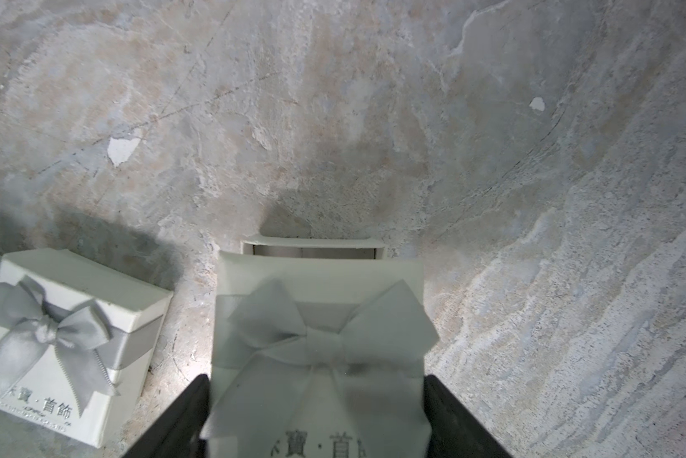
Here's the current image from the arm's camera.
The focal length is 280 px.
The white cardboard box seen at (x=76, y=281) would linger in the frame longest under a pan in which direction, left or right?
Left.

In an unaltered print of this photo, which half, right or left, should you tell a friend to check for the part of the white cardboard box seen at (x=76, y=281)?
Left.

